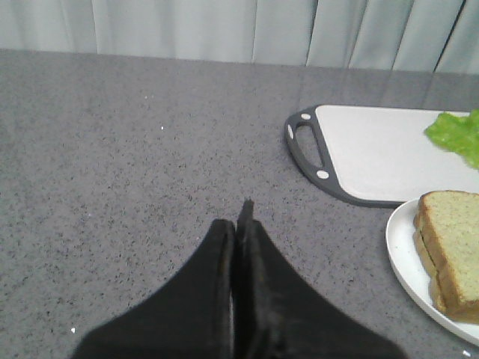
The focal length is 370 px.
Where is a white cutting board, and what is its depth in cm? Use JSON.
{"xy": [385, 158], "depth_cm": 50.5}
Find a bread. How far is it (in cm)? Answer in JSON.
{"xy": [446, 220], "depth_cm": 36.5}
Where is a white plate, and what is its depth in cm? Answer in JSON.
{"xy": [409, 271], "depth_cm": 35.8}
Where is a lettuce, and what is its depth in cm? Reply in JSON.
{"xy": [454, 134], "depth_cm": 54.7}
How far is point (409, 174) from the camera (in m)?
0.48
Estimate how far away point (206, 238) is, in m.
0.11
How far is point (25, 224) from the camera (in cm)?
37.9
